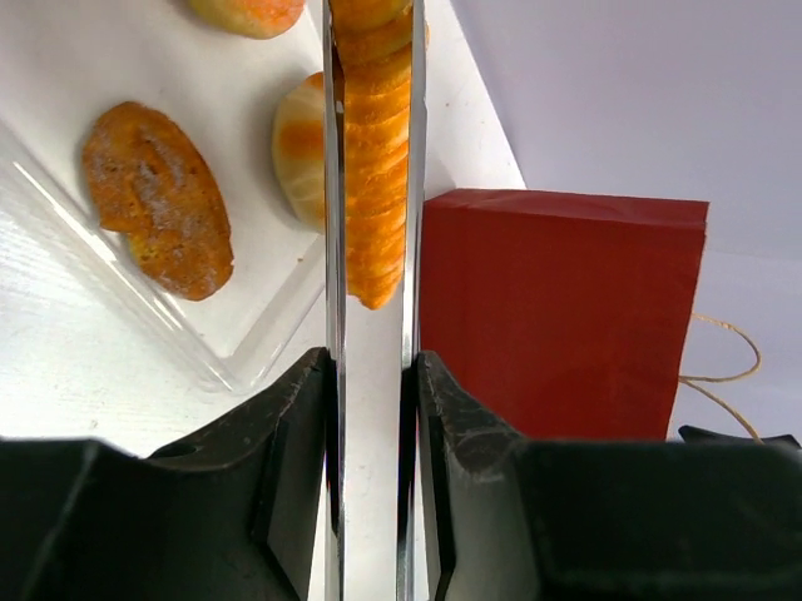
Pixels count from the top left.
Input: I'd like the distance from the camera to the bag at (x=558, y=294).
Output: 45.9 cm
Input: open gripper how much for the bun at (x=154, y=193)?
Output: 5.4 cm
Input: For the small brown croissant-like pastry at (x=374, y=49) and the bun at (x=154, y=193), which is farther from the camera?
Output: the bun
Input: What length does the bun at (x=154, y=193) have?
Output: 10.2 cm
Input: Can you measure the small brown croissant-like pastry at (x=374, y=49) to the bun at (x=154, y=193)?
Output: 15.9 cm
